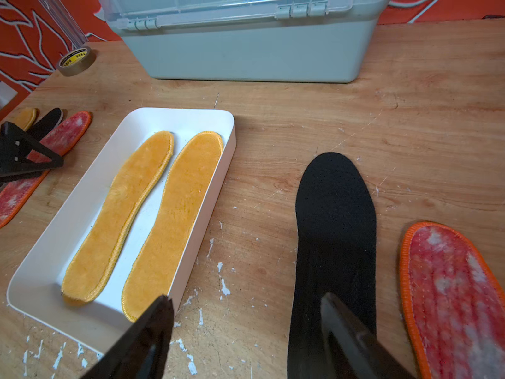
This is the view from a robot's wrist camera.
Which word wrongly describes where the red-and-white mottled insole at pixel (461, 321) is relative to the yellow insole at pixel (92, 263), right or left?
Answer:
left
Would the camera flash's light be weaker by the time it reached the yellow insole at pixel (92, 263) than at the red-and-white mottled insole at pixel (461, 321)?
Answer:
yes
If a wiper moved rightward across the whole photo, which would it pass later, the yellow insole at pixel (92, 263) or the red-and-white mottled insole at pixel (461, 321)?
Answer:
the red-and-white mottled insole
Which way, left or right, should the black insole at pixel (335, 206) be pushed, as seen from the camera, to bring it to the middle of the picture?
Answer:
left
